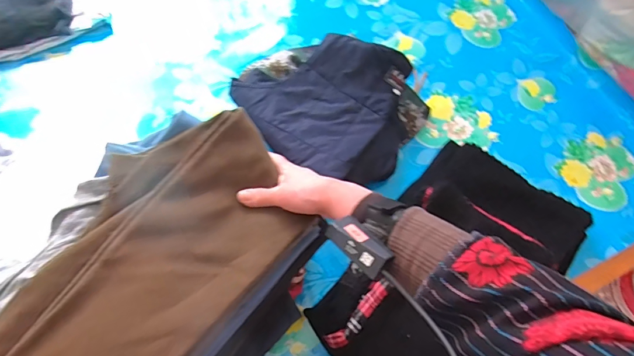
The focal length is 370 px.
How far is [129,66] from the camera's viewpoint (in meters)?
0.833

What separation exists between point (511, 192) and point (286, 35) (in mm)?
618

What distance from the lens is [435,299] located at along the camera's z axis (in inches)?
13.08

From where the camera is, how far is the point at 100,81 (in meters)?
0.810

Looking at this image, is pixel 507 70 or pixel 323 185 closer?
pixel 323 185

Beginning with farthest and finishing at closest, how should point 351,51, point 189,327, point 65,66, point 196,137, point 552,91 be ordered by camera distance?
point 552,91 > point 65,66 > point 351,51 > point 196,137 > point 189,327

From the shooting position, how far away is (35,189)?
70.7 centimetres

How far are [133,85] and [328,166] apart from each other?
49.2 centimetres

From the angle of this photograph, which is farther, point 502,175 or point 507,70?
point 507,70

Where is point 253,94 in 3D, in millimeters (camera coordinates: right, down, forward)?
(-119, -156, 692)

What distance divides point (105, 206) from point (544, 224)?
2.397 ft

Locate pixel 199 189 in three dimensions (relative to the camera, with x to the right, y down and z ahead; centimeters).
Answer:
(-14.4, 1.5, 45.3)

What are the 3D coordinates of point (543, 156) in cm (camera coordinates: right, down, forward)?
(51.0, -4.8, 83.5)

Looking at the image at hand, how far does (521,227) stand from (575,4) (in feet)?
1.844

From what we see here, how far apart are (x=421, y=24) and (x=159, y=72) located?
2.155 feet

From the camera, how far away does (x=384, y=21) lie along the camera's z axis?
949mm

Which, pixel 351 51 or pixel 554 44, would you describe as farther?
pixel 554 44

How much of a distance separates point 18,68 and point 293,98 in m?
0.613

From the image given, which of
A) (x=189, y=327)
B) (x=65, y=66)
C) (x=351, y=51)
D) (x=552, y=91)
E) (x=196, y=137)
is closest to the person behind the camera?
(x=189, y=327)

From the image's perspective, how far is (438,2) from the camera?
978mm

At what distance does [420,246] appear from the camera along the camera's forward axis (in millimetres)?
360

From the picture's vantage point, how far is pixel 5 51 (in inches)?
31.15

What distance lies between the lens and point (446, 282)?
32.7 centimetres
